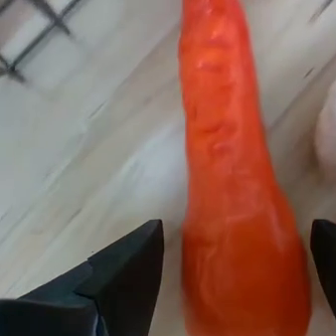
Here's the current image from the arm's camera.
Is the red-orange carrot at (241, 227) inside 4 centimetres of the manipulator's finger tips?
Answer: yes
